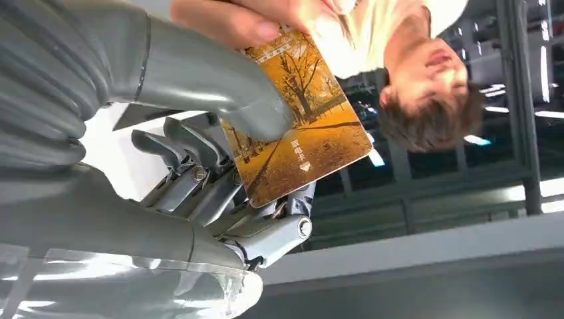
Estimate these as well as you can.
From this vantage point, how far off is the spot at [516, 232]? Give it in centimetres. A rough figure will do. About 288 cm
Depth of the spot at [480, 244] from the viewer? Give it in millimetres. About 2952 mm
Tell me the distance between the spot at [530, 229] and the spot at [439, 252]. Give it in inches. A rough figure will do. About 35 in
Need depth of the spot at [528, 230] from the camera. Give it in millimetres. About 2856 mm
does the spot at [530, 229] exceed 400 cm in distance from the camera Nope
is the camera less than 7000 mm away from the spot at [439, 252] Yep
